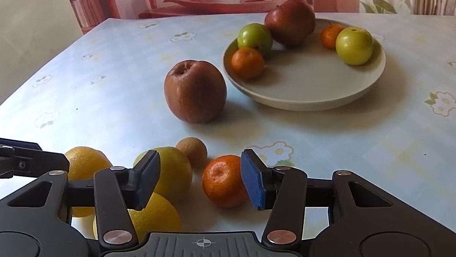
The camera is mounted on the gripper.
**If a reach ended at the orange @ (224, 188) instead of the green apple @ (355, 42), which way must the arm go to fix it, right or left?**
right

**In an unaltered print of this photo, which half, right or left, should you tell a friend to check for the part of the plate @ (307, 77)?**
right

**If both were the same real size, which would look smaller in the photo: the green apple @ (355, 42) or the orange @ (224, 188)?**
the green apple

**Suppose a gust pushed the orange @ (224, 188) rightward in the camera's view. Would that bring it nearer to the green apple @ (355, 42) side to side?**
yes

**Pulled directly away from the camera, would the green apple @ (355, 42) lead the way ahead of the orange @ (224, 188)?**
yes

